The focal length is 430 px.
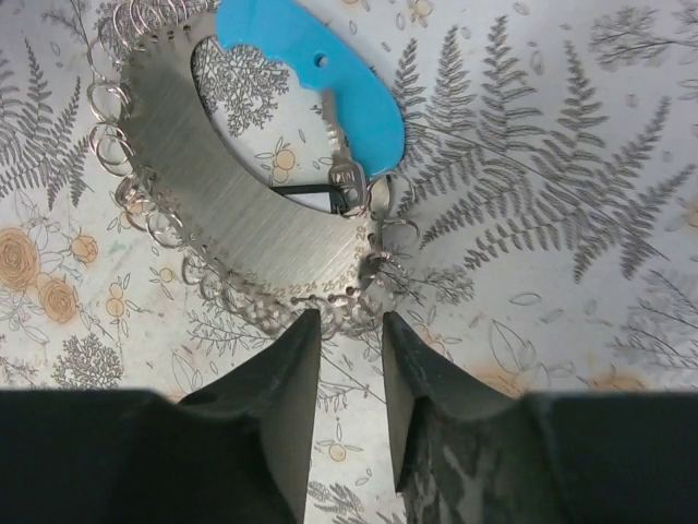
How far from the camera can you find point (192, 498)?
43mm

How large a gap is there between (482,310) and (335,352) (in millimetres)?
73

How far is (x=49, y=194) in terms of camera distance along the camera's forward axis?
0.249 meters

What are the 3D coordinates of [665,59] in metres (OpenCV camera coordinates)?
(0.120, -0.079, 0.162)

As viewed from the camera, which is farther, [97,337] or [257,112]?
[97,337]

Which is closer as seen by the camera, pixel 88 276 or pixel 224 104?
pixel 224 104

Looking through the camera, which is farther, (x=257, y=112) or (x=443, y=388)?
(x=257, y=112)

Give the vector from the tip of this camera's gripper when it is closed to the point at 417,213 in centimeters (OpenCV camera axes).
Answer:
(3.0, -4.3, 4.4)

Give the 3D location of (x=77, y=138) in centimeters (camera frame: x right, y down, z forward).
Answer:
(-15.6, -7.3, 23.9)

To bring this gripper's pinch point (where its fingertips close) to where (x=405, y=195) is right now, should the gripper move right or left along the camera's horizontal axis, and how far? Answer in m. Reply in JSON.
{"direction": "right", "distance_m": 0.024}

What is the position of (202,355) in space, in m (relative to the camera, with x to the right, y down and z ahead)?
(-0.082, 0.048, 0.233)

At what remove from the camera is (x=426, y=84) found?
18.6 centimetres

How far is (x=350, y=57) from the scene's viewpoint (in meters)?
0.189

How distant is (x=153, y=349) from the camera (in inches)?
9.50

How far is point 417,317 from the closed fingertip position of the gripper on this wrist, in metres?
0.058

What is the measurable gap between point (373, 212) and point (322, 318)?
5.8 centimetres

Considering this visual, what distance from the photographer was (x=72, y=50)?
23.3 cm

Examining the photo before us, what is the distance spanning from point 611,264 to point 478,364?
70 millimetres

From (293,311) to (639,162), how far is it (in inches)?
6.47

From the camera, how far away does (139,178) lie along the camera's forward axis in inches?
9.09

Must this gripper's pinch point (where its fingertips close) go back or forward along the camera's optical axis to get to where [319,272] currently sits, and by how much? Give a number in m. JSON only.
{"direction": "forward", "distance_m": 0.060}

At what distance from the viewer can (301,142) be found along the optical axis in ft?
0.670

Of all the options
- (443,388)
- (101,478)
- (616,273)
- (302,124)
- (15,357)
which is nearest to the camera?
(101,478)

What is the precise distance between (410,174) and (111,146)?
0.166 meters

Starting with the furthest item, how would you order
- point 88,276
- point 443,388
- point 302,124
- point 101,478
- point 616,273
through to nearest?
point 88,276 > point 302,124 > point 616,273 > point 443,388 > point 101,478

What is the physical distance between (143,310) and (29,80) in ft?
0.487

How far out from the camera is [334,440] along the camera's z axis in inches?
8.55
